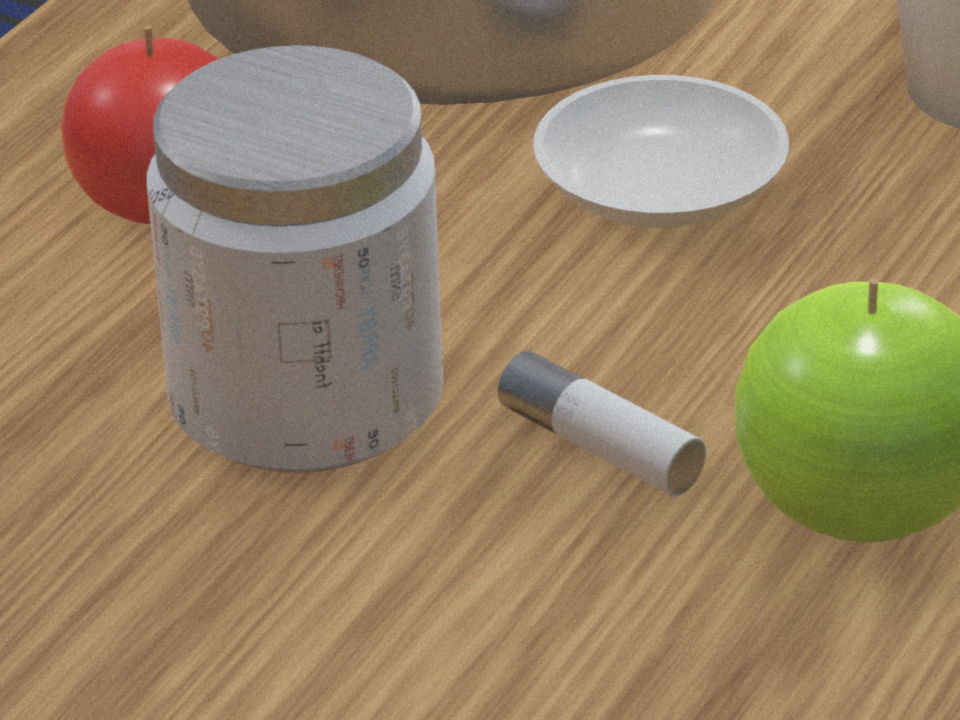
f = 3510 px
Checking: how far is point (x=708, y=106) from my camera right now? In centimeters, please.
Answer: roughly 114.5 centimeters
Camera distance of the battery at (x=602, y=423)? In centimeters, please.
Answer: roughly 100.3 centimeters
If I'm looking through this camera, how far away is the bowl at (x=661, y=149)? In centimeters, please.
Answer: roughly 114.0 centimeters
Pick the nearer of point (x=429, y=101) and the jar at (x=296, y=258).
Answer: the jar at (x=296, y=258)
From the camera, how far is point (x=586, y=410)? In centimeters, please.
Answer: roughly 100.7 centimeters
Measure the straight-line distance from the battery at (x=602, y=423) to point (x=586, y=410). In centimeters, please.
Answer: roughly 0.7 centimeters
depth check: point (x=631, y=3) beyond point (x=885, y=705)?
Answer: yep
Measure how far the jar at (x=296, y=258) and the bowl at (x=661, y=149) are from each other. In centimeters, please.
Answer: roughly 21.3 centimeters
